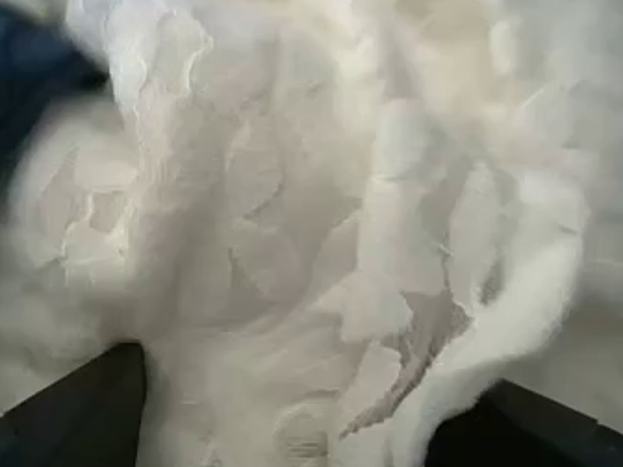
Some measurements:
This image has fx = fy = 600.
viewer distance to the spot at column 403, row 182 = 96 mm
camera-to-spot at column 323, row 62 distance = 105 mm
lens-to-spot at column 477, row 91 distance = 127 mm
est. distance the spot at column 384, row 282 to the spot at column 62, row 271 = 53 mm
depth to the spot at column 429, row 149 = 98 mm
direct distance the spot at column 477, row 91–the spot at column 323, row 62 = 37 mm
